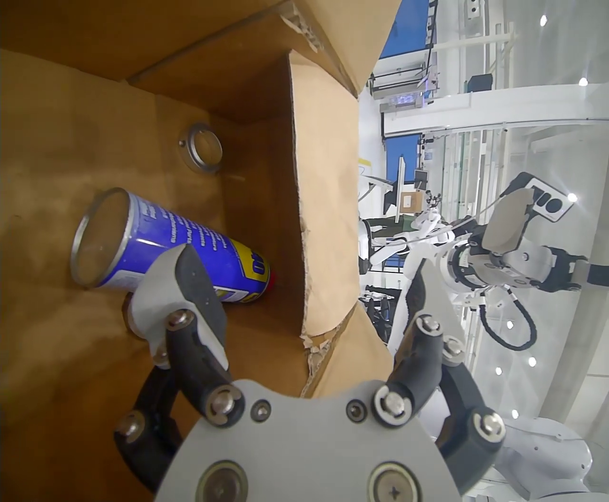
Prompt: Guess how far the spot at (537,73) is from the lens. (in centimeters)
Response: 487.8 centimeters

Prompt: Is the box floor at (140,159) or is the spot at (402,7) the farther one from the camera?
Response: the spot at (402,7)

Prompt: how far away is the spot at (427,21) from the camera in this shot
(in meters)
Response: 2.647 meters

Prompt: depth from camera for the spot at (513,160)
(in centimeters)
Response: 613.2 centimeters

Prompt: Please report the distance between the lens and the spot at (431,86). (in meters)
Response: 5.220 meters

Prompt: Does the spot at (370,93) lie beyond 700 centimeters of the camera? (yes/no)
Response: no

